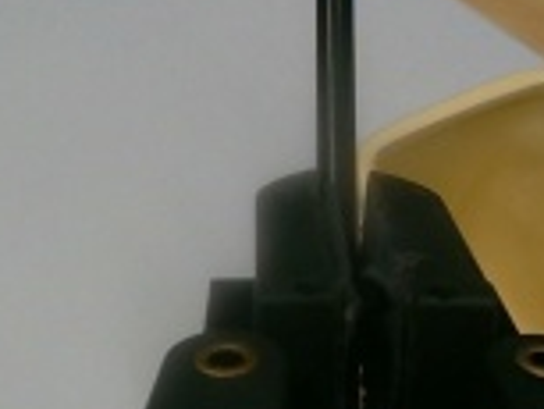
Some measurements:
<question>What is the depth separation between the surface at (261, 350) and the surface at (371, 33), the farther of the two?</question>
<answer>338 millimetres.</answer>
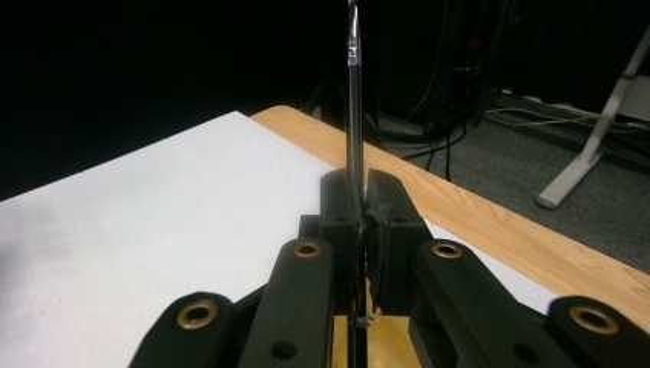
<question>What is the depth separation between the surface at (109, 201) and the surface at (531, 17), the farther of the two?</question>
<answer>1312 millimetres.</answer>
